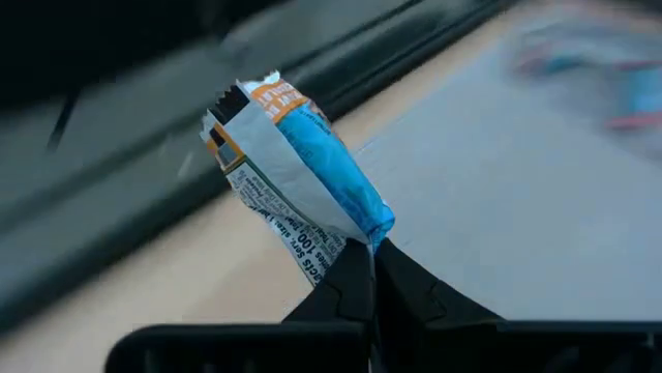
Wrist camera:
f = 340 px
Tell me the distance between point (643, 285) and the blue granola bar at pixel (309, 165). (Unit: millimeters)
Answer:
277 millimeters.
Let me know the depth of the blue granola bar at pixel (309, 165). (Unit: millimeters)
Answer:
100 millimeters.
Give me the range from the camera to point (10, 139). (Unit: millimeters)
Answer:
329 millimeters.
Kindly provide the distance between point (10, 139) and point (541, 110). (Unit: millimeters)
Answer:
538 millimeters.
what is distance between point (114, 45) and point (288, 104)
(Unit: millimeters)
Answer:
390 millimeters.
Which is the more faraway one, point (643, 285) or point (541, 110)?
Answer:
Point (541, 110).
